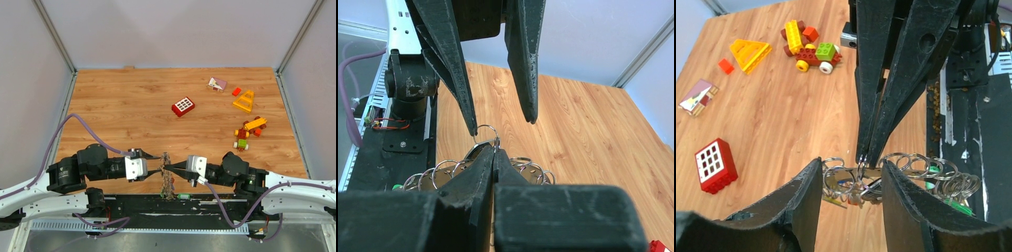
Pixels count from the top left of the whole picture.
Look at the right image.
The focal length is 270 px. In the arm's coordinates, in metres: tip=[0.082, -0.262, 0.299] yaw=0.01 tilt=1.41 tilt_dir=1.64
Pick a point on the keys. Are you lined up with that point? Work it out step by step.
Keys: pixel (854, 194)
Going straight down, the gripper lands at: (869, 184)
Gap right in the picture: about -0.010 m
Gap up in the picture: about -0.006 m
Picture right, in the arm's axes = (cos(yaw), sin(yaw)) = (cos(0.01), sin(0.01)) = (1.000, 0.010)
Picture up, in the arm's axes = (-sin(yaw), cos(yaw)) = (-0.010, 1.000)
Move = gap right * picture right + gap up * picture up = -0.010 * (1.000, 0.010) + (-0.006) * (-0.010, 1.000) = (-0.010, -0.006) m
New position = tip + move = (0.082, -0.262) + (-0.010, -0.006) = (0.072, -0.268) m
Length of the move = sqrt((-0.010)^2 + (-0.006)^2) = 0.012 m
Lined up (within 0.02 m)? 0.012 < 0.02, so yes
